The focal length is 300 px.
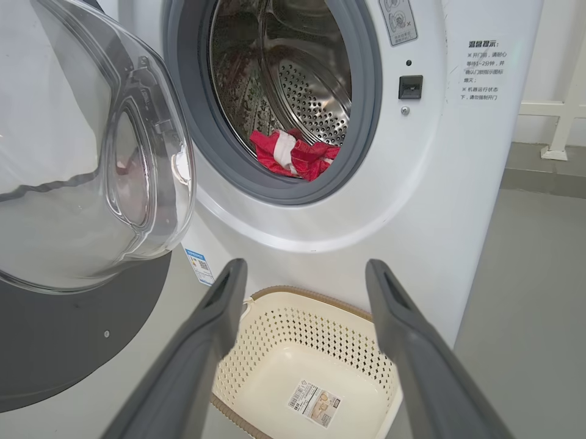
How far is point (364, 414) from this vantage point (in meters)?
0.477

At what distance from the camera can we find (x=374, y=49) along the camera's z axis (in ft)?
1.040

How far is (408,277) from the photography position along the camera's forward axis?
413 millimetres

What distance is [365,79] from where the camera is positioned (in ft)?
1.092

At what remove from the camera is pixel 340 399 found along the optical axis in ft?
1.659

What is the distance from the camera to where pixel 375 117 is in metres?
0.351

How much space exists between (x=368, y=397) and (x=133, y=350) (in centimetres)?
52.1

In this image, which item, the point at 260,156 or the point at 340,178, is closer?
the point at 340,178

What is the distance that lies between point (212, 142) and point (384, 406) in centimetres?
54.0

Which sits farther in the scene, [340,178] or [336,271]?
[336,271]

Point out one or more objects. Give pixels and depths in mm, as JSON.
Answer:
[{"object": "basket", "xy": [297, 329], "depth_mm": 595}]

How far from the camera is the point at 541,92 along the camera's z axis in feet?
3.439

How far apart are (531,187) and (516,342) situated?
2.209 ft

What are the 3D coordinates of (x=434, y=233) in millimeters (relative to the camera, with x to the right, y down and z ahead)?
(170, 17, 359)

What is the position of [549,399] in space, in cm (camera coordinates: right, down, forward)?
(43.0, 30.0, 45.6)

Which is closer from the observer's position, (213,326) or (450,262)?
(213,326)

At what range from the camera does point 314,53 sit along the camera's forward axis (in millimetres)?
734

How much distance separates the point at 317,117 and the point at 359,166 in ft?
1.521
